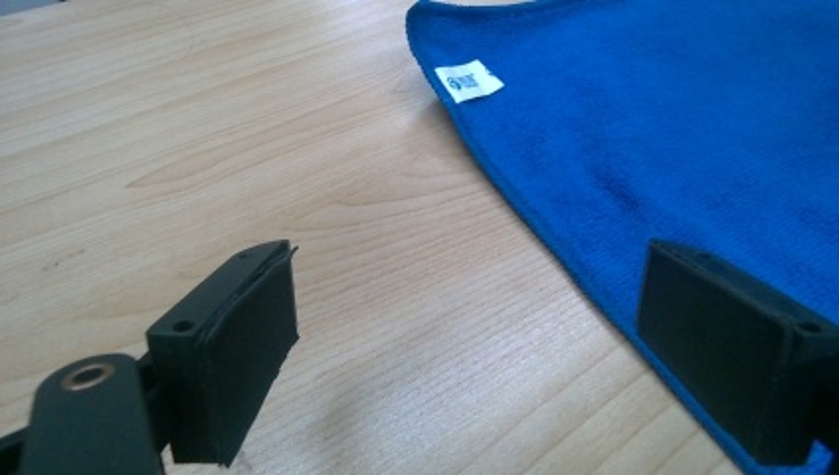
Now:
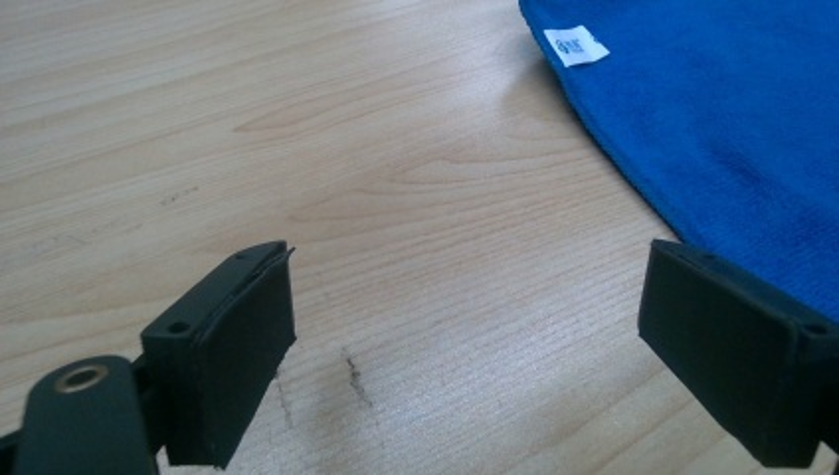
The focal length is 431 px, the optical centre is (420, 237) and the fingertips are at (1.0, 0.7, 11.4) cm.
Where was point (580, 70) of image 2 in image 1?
[473, 104]
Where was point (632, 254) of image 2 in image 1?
[519, 286]
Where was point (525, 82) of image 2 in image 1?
[422, 118]
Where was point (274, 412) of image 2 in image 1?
out of view
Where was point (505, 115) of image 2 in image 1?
[402, 154]
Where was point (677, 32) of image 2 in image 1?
[569, 61]
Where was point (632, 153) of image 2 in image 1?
[520, 184]
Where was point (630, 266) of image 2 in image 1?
[516, 299]
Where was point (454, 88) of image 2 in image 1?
[352, 128]
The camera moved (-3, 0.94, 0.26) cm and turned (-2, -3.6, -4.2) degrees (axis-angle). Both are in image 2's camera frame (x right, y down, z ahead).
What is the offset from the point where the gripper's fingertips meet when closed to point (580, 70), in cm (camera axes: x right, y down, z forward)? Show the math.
Same point in image 1: (473, 104)
Lens distortion: small
Corrected for the turn = (473, 104) rotated by (2, 3.6, 4.2) degrees = (512, 91)
Shift in x = 512 - 580 = -68 px
Pixels from centre = 512 - 420 = 92 px
Depth = (focal length * move right - pixels from centre * move ahead) / shift = (431 * (-3) - 92 * 0.26) / (-68) = (-1293 - 23.92) / (-68) = -1316.92 / (-68) = 19.4 cm
Right of the camera = (x - centre x) * depth / focal length = (580 - 420) * 19.4 / 431 = 7.2 cm
Down from the camera = (y - centre y) * depth / focal length = (70 - 237) * 19.4 / 431 = -7.5 cm
From the fingertips = (right, down, depth) - fingertips = (7.2, -7.5, 19.4) - (1.0, 0.7, 11.4) = (6.2, -8.2, 8.0) cm
Is that point where the fingertips would close? no
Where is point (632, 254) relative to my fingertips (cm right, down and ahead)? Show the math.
Same point in image 1: (519, 286)
Lens distortion: small
Corrected for the turn = (519, 286) rotated by (2, 3.6, 4.2) degrees = (544, 280)
Shift in x = 544 - 632 = -88 px
Pixels from centre = 544 - 420 = 124 px
Depth = (focal length * move right - pixels from centre * move ahead) / shift = (431 * (-3) - 124 * 0.26) / (-88) = (-1293 - 32.24) / (-88) = -1325.24 / (-88) = 15.1 cm
Right of the camera = (x - centre x) * depth / focal length = (632 - 420) * 15.1 / 431 = 7.4 cm
Down from the camera = (y - centre y) * depth / focal length = (254 - 237) * 15.1 / 431 = 0.6 cm
From the fingertips = (right, down, depth) - fingertips = (7.4, 0.6, 15.1) - (1.0, 0.7, 11.4) = (6.4, -0.1, 3.7) cm
Is that point where the fingertips would close? no
